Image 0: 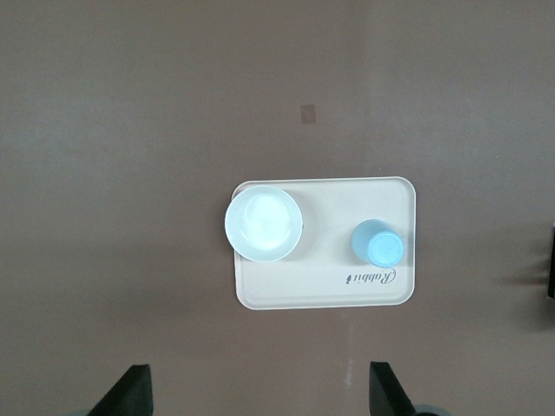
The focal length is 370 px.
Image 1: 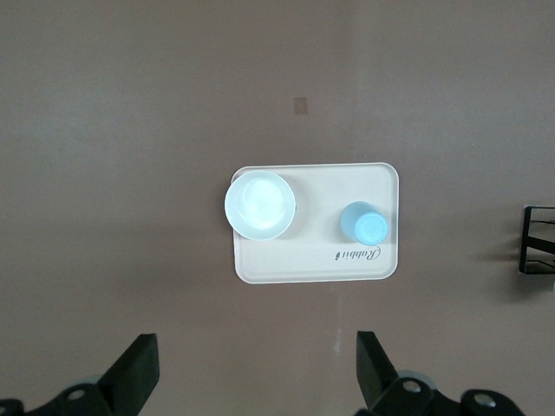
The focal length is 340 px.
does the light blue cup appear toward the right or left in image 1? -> Right.
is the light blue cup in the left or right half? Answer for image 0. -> Right.
